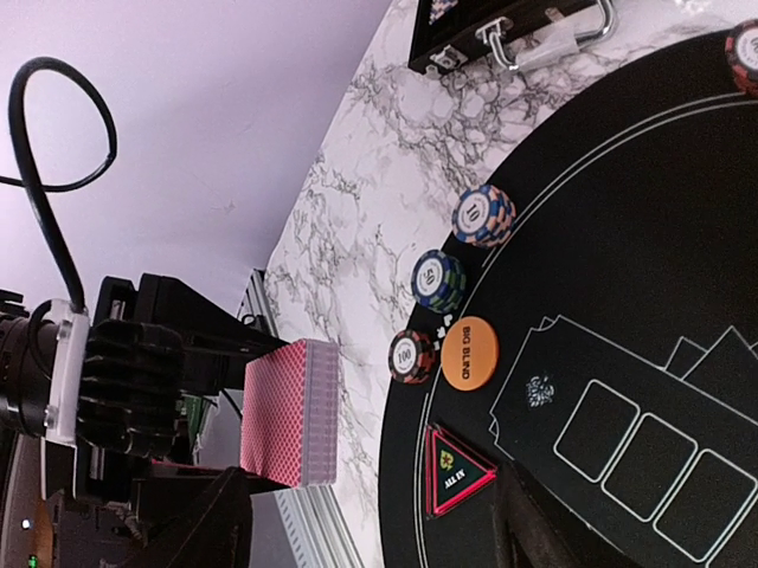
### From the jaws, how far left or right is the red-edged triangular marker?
right by 57 mm

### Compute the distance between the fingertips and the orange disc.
178 mm

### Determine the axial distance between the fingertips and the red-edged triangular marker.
99 mm

